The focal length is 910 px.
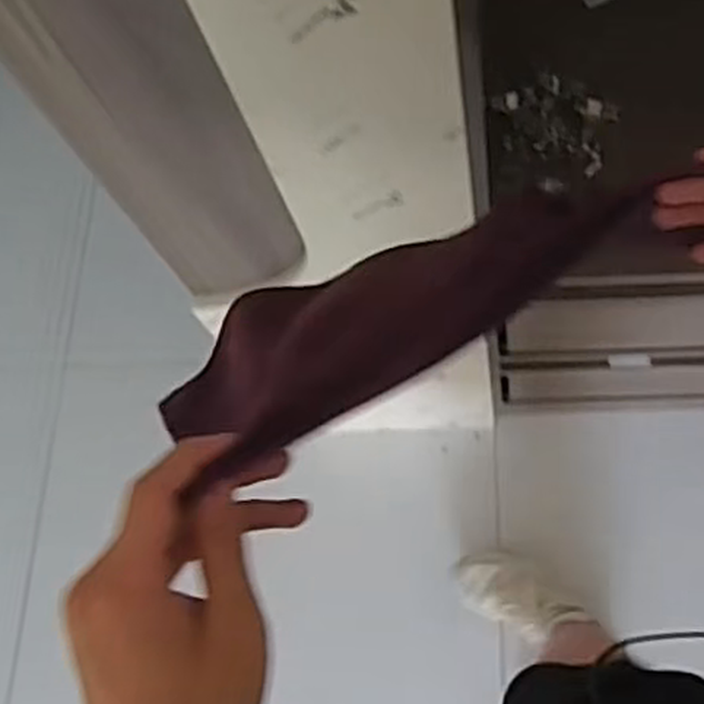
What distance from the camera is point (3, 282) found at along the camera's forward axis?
7.104ft

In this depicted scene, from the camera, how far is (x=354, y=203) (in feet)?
2.810

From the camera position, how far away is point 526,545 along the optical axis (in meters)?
1.512

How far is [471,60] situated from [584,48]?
0.609 meters

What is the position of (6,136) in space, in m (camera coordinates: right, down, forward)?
(-0.743, -0.478, 2.066)

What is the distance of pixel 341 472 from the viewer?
1.564 meters

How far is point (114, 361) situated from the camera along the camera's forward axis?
1.834 meters

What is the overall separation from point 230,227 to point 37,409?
4.473ft

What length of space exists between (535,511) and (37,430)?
3.983 ft

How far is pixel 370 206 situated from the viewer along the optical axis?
33.62 inches

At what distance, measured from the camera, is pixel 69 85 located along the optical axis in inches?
29.58

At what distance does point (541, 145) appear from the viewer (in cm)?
106.7

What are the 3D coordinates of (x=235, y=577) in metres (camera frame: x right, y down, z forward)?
(-0.041, 0.082, 0.355)

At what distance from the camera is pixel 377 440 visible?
5.108 ft

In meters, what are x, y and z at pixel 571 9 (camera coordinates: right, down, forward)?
(0.303, -0.472, 1.193)
